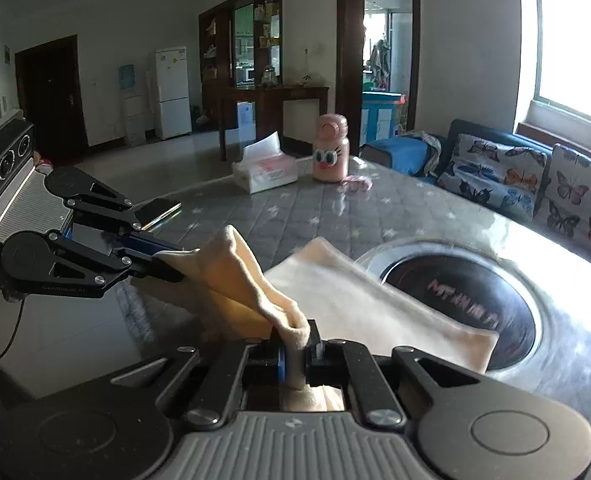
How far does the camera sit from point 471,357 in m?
0.277

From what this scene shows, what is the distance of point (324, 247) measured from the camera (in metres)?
0.443

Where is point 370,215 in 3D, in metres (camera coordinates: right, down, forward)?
(0.139, -0.047, 0.560)

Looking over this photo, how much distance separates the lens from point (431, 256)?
1.475 feet

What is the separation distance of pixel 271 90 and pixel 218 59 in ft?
7.765

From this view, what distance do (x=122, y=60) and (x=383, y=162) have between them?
14.540 feet

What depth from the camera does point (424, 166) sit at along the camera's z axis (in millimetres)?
1714

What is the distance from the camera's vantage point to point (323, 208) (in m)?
0.582

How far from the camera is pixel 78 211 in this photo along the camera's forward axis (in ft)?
0.673

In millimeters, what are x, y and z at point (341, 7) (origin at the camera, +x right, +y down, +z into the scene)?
(419, -2114, 2192)

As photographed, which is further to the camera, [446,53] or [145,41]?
[145,41]

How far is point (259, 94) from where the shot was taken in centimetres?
261.0

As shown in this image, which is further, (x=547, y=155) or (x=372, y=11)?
(x=372, y=11)

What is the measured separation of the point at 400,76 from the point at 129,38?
4.127 metres

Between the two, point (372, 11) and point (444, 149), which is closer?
point (444, 149)

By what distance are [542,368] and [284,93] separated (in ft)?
9.238

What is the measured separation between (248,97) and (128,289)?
288.2 centimetres

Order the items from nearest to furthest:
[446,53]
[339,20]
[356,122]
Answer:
1. [446,53]
2. [339,20]
3. [356,122]

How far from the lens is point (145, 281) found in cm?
22.8

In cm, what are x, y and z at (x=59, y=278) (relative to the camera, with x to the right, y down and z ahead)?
(-15.8, 2.4, 16.1)

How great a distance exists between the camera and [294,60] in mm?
2888

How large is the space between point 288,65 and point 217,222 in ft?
10.040

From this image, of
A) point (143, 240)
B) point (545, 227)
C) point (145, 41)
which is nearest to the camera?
point (143, 240)
